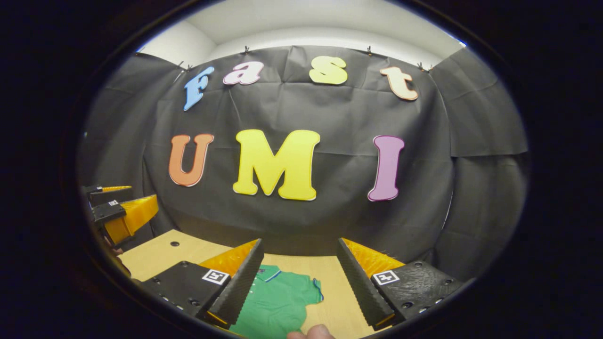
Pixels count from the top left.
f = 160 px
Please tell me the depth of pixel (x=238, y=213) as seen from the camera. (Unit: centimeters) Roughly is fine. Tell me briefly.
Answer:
Along the camera's viewing axis, pixel (x=238, y=213) is 60 cm out.
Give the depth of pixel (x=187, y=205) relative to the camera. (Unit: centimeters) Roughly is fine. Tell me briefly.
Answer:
The depth of pixel (x=187, y=205) is 58 cm.
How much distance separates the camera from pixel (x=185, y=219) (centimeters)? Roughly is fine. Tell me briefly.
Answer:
Looking through the camera, pixel (x=185, y=219) is about 58 cm away.
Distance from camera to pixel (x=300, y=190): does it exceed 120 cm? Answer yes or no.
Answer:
no
